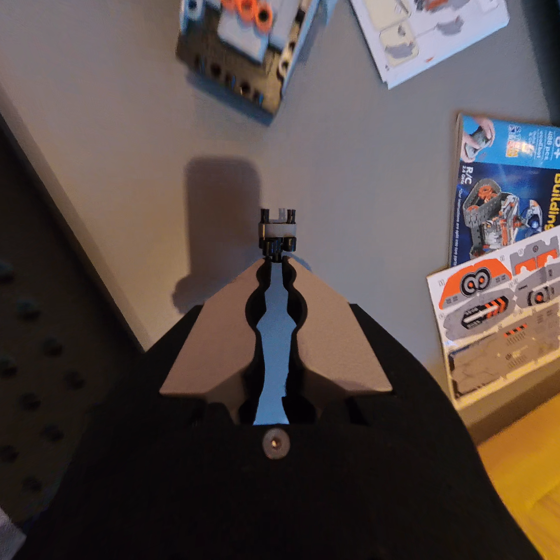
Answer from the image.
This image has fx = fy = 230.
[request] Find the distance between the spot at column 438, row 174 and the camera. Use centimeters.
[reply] The camera is 19.0 cm from the spot at column 438, row 174.
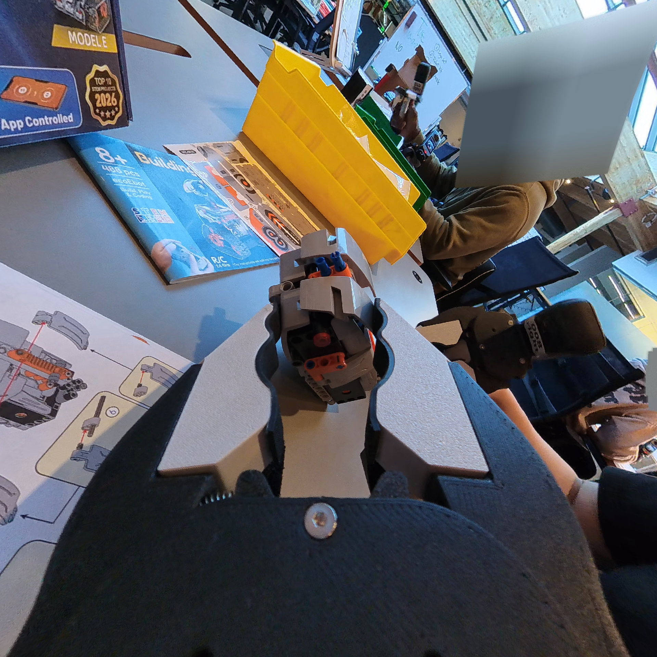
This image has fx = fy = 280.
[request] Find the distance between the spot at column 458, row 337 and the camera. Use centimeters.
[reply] The camera is 28.9 cm from the spot at column 458, row 337.
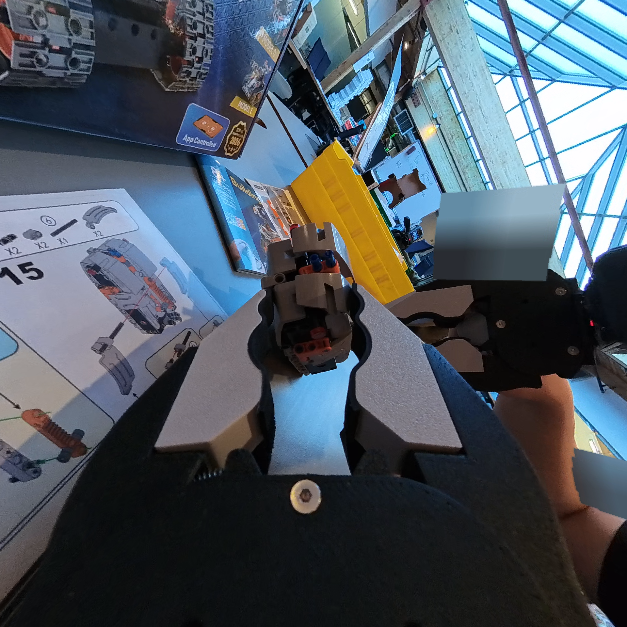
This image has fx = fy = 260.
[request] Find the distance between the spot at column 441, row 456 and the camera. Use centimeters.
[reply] The camera is 6.1 cm from the spot at column 441, row 456.
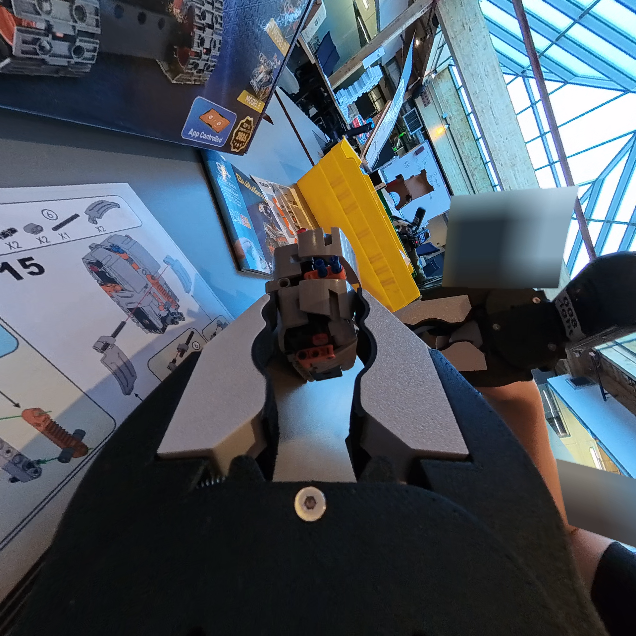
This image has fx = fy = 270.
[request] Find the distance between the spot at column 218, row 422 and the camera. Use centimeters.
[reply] The camera is 6.9 cm from the spot at column 218, row 422.
